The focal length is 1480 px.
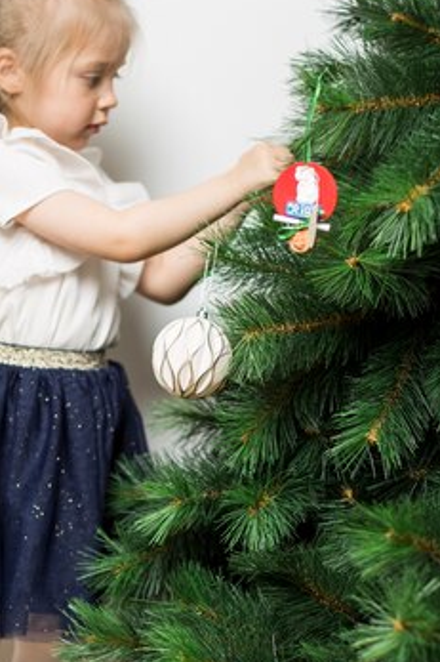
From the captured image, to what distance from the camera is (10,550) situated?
1514mm

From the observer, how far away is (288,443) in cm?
120

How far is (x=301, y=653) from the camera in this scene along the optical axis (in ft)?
3.61

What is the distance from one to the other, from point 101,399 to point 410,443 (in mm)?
540

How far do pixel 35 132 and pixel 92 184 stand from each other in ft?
0.29

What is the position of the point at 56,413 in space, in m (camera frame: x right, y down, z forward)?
(-0.17, 0.08, 1.53)

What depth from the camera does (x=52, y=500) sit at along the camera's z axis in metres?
1.52

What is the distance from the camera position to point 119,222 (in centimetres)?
149

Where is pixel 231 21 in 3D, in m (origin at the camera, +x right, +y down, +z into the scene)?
(0.01, -0.36, 1.71)

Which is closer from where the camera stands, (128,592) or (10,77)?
(128,592)

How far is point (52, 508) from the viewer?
59.8 inches

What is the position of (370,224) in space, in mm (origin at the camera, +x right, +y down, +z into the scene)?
(105, -74, 1033)

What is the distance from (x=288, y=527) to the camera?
3.83 feet

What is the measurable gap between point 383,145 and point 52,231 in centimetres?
52

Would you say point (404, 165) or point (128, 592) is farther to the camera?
point (128, 592)

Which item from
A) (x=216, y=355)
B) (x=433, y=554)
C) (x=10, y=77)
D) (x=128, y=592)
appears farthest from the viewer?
(x=10, y=77)

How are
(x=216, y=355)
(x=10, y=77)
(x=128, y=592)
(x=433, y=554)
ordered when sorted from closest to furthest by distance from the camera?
(x=433, y=554) < (x=216, y=355) < (x=128, y=592) < (x=10, y=77)

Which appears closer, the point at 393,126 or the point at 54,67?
the point at 393,126

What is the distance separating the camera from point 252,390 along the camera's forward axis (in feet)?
3.96

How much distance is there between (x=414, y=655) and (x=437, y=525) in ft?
0.32

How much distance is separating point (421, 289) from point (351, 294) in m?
0.06

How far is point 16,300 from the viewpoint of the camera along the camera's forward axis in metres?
1.55

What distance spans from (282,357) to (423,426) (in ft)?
0.39
